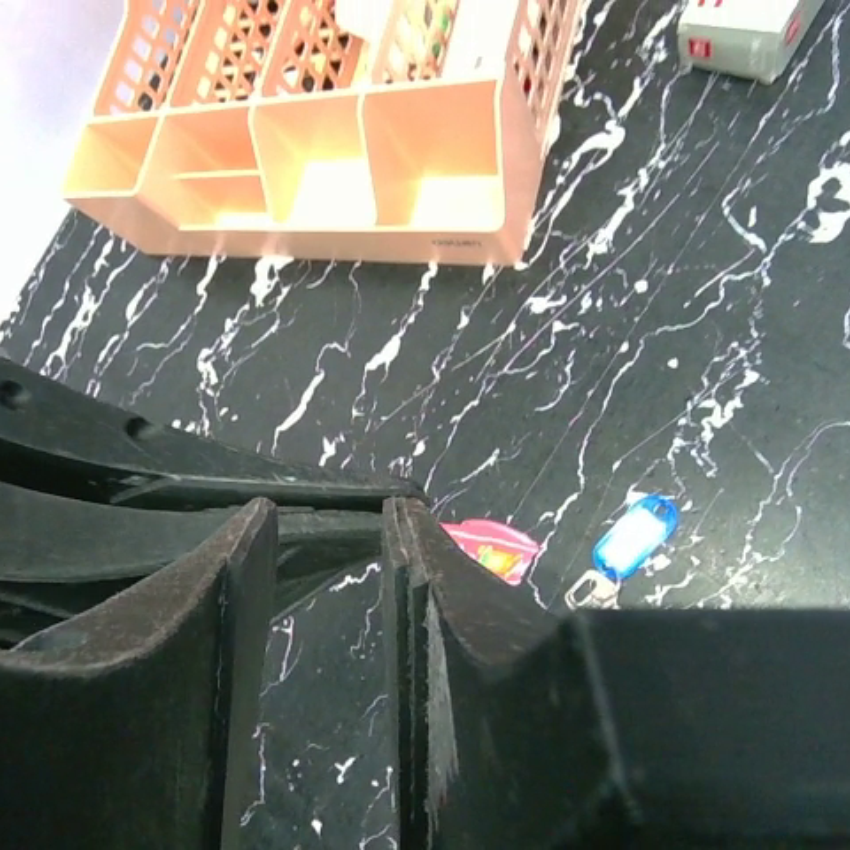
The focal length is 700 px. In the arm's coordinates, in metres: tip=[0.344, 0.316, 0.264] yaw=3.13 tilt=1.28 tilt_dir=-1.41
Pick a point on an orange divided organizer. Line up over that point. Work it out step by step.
Orange divided organizer: pixel (252, 131)
Spot straight below the gripper: (570, 612)
Offset right in the image ≈ -0.144 m
Offset up in the image ≈ 0.291 m
Image right, in the arm's axes = (cos(yaw), sin(yaw)) = (cos(3.13), sin(3.13)) = (-1.000, 0.012)
Image up, in the arm's axes = (-sin(yaw), cos(yaw)) = (-0.012, -1.000)
Move = offset right × image right + offset up × image up = -0.144 × (-1.000, 0.012) + 0.291 × (-0.012, -1.000) = (0.141, -0.293) m
New position = tip + move = (0.344, 0.316) + (0.141, -0.293) = (0.485, 0.023) m
Length of the move = √(0.141² + (-0.293)²) = 0.325 m
Lined up already (within 0.02 m)? 0.325 ≥ 0.02, so no
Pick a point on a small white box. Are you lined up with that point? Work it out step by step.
Small white box: pixel (732, 36)
Spot straight below the gripper: (570, 612)
Offset right in the image ≈ 0.125 m
Offset up in the image ≈ 0.288 m
Image right, in the arm's axes = (cos(yaw), sin(yaw)) = (cos(3.13), sin(3.13)) = (-1.000, 0.012)
Image up, in the arm's axes = (-sin(yaw), cos(yaw)) = (-0.012, -1.000)
Move = offset right × image right + offset up × image up = 0.125 × (-1.000, 0.012) + 0.288 × (-0.012, -1.000) = (-0.128, -0.286) m
New position = tip + move = (0.344, 0.316) + (-0.128, -0.286) = (0.216, 0.030) m
Length of the move = √((-0.128)² + (-0.286)²) = 0.313 m
Lined up (within 0.02 m)? 0.313 ≥ 0.02, so no
